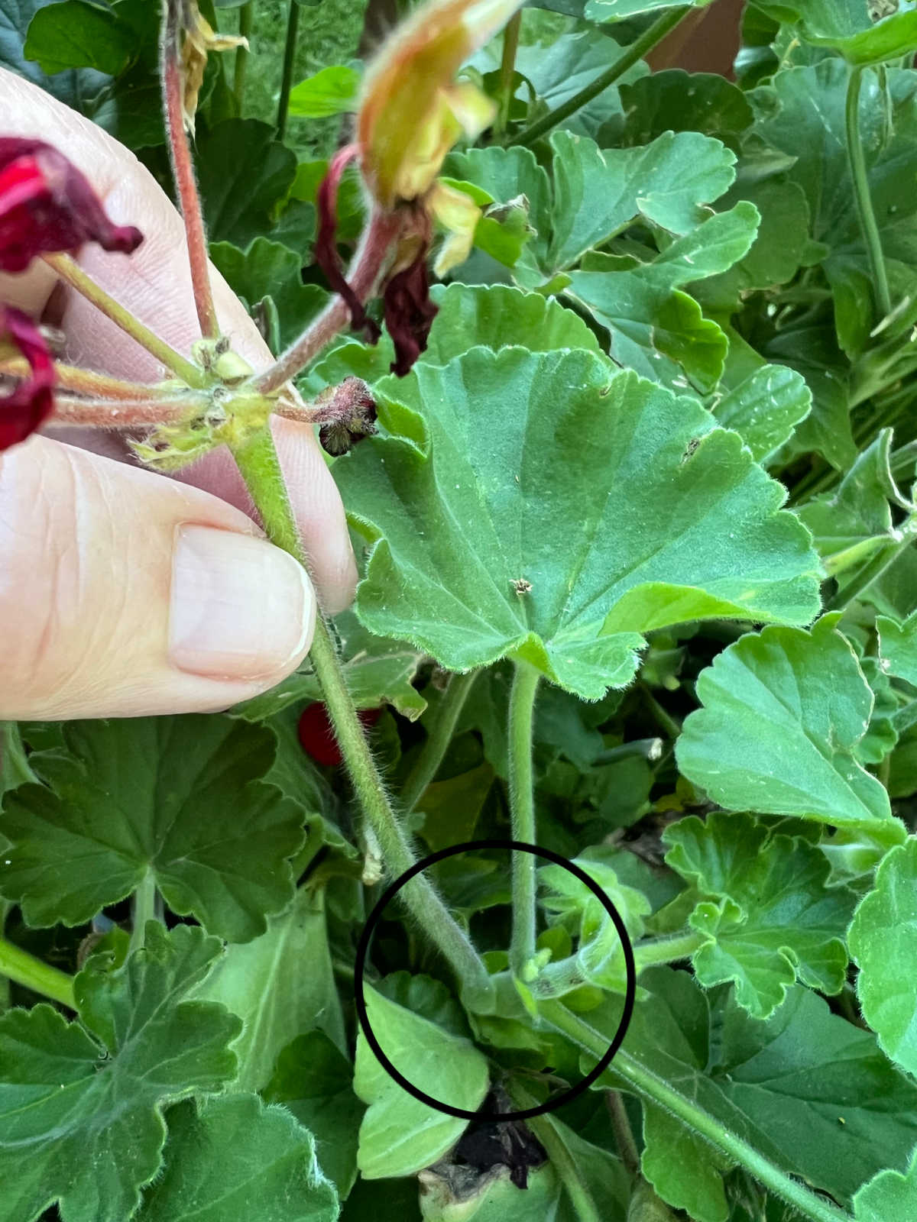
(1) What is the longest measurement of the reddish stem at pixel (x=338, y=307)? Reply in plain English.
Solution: It measures roughly 18 millimetres.
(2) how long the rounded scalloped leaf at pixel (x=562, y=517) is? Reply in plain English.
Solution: Maybe 57 millimetres.
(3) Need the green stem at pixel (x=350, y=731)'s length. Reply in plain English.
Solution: I'd guess 65 millimetres.
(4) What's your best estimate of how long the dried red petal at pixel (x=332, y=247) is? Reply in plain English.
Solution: I'd put the dried red petal at pixel (x=332, y=247) at 15 millimetres.
